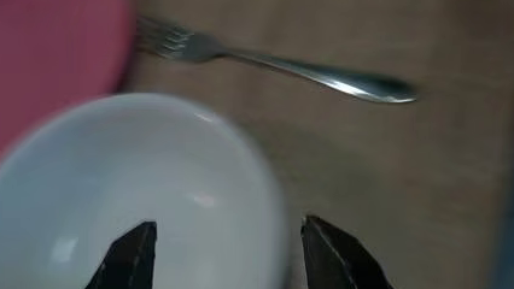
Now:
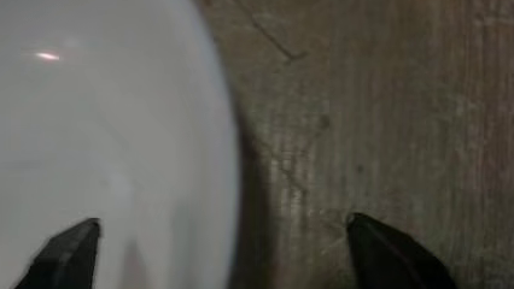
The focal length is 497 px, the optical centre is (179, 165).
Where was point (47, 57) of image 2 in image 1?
[185, 196]
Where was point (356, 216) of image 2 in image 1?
on the gripper
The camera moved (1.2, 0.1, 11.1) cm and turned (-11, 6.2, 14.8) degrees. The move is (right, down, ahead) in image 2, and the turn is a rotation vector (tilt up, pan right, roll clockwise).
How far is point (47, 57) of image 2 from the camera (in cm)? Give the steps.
Match in image 1: (185, 196)
Lens distortion: small
Corrected for the turn = (185, 196) rotated by (11, -6.2, -14.8) degrees = (127, 105)
Disparity in x = 127 - 47 = 80 px
Pixels from centre = 127 - 179 = -52 px
Depth = (focal length * move right - pixels from centre * move ahead) / disparity = (497 * 1.2 - (-52) * 11.1) / 80 = (596.4 - (-577.2)) / 80 = 1173.6 / 80 = 14.7 cm
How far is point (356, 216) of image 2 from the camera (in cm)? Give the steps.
Match in image 1: it moves with the camera, so can't triangulate
Depth ~ 10.1 cm
